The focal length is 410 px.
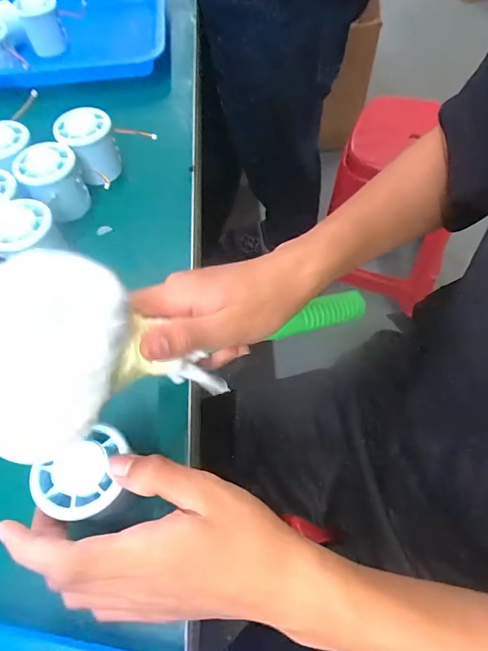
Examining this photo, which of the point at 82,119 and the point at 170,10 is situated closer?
the point at 82,119

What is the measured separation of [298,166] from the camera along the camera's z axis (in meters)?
1.113

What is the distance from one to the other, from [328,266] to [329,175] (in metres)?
1.424

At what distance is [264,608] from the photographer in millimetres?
221

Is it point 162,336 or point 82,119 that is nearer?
point 162,336

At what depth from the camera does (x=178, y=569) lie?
8.26 inches

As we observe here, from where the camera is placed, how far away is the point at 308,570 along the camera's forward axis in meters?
0.223

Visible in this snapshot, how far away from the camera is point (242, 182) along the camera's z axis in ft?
3.616

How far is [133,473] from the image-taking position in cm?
23.1

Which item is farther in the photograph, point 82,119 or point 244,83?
point 244,83

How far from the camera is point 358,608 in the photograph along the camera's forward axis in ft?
0.733

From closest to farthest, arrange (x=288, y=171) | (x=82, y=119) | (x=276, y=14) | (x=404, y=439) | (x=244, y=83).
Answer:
(x=404, y=439), (x=82, y=119), (x=276, y=14), (x=244, y=83), (x=288, y=171)

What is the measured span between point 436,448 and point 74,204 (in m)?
0.405

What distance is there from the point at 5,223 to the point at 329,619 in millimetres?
375

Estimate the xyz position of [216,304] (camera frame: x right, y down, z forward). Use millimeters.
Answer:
(-17, -13, 256)

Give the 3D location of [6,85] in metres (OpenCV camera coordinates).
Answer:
(-0.315, -0.318, 0.542)

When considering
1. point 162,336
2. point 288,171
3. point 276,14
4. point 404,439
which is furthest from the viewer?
point 288,171

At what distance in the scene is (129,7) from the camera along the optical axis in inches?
25.86

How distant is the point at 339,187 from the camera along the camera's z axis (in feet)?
3.317

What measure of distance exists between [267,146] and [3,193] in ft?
2.549

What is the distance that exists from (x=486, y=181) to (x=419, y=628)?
266 millimetres

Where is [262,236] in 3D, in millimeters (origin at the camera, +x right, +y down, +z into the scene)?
(58, -276, 1272)

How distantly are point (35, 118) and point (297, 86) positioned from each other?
0.516m
